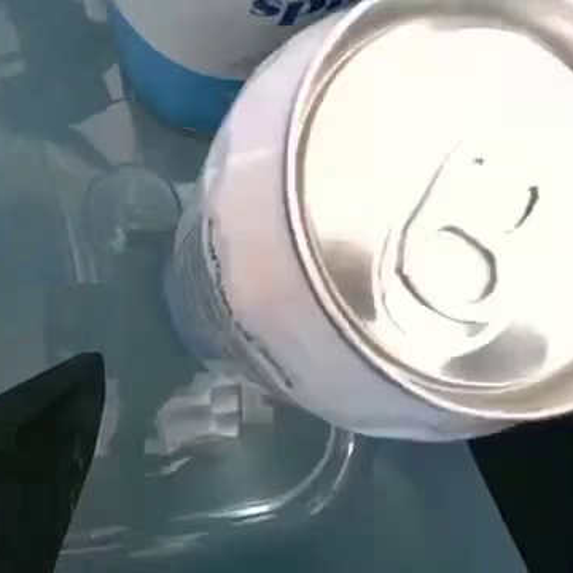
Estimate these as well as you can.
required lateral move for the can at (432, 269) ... Right.
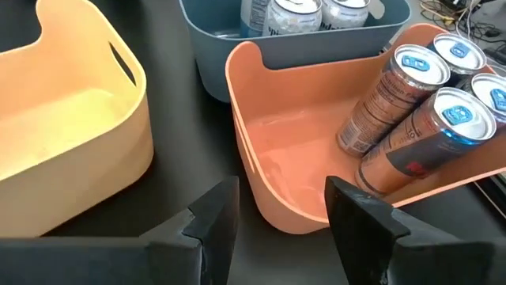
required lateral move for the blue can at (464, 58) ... Right.
